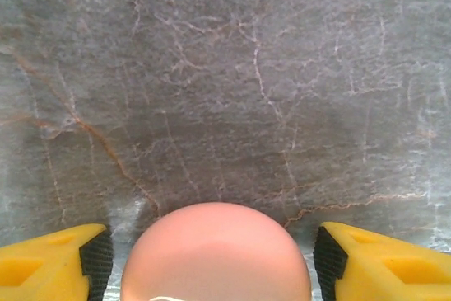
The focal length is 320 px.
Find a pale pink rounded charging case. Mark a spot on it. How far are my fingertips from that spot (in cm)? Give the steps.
Where the fingertips would meet: pixel (211, 236), depth ≈ 9.3 cm
Pale pink rounded charging case: pixel (211, 258), depth ≈ 7.3 cm
Ahead = object depth - fingertip depth = 7.3 - 9.3 = -2.0 cm
Right of the fingertips ≈ 0.0 cm
Down from the fingertips ≈ -0.3 cm
Straight-line distance = sqrt(ahead^2 + right^2 + down^2) = sqrt((-2.0)^2 + 0.0^2 + (-0.3)^2) = 2.0 cm
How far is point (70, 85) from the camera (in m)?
0.08
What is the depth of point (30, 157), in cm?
8.4
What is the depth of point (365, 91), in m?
0.08
